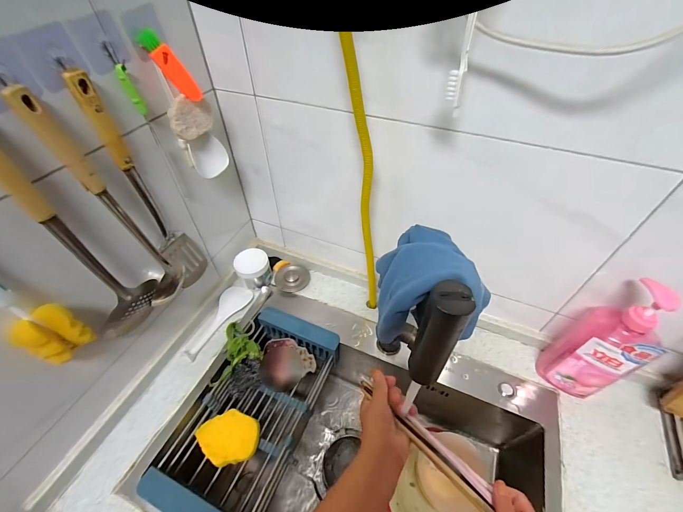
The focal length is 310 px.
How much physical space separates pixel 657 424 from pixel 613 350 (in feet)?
0.77

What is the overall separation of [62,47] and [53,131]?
93mm

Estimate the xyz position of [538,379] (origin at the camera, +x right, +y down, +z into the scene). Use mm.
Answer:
(385, 241, 599)

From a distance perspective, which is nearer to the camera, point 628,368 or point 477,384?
point 628,368

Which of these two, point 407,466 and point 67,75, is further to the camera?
point 407,466

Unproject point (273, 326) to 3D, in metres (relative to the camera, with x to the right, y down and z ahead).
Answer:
(-0.159, 0.165, 0.713)

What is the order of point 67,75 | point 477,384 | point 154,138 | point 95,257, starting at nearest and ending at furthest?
point 67,75, point 95,257, point 154,138, point 477,384

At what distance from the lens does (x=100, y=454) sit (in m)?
0.51

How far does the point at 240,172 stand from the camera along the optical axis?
0.67 metres

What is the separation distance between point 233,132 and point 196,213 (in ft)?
0.58

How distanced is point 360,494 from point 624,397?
0.56 metres

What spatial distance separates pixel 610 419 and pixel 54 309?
0.88m

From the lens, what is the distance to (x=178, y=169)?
20.30 inches

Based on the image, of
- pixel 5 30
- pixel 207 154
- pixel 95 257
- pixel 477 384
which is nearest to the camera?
pixel 5 30

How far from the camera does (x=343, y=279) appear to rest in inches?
30.79

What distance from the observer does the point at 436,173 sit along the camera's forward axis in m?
0.48

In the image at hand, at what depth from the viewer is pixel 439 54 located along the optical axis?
1.220 ft

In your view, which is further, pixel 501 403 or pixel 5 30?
pixel 501 403

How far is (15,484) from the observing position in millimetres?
431

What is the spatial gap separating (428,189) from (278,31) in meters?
0.41

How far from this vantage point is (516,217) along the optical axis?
0.49 m

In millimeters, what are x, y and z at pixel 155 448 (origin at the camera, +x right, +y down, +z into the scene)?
(-321, 332, 528)

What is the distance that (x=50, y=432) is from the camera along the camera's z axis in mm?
456
